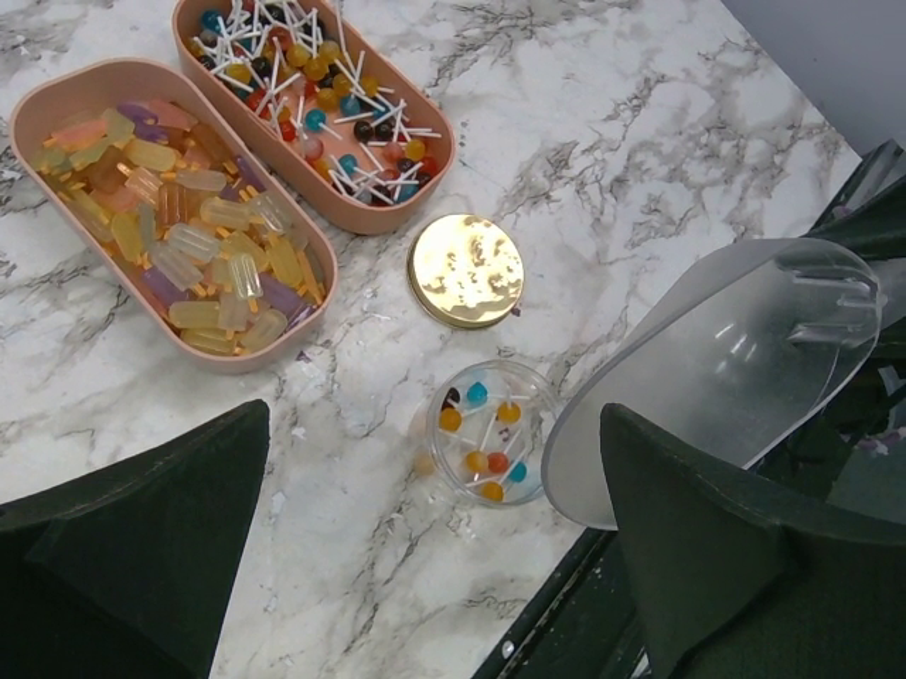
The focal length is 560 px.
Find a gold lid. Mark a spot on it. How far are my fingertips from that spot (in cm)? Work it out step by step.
Where the fingertips would meet: at (432, 416), depth ≈ 14.9 cm
Gold lid: at (467, 275), depth ≈ 38.7 cm
Forward = object depth - fingertip depth = 38.7 - 14.9 = 23.8 cm
Right of the fingertips ≈ 1.4 cm
Down from the fingertips ≈ -6.8 cm
Straight-line distance = sqrt(forward^2 + right^2 + down^2) = sqrt(23.8^2 + 1.4^2 + (-6.8)^2) = 24.8 cm
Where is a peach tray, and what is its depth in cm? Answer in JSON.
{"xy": [108, 84], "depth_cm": 31.7}
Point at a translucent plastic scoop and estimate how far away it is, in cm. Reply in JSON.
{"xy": [762, 331], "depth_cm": 17.9}
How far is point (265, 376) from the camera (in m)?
0.334
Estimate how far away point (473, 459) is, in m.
0.347
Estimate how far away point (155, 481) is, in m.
0.093
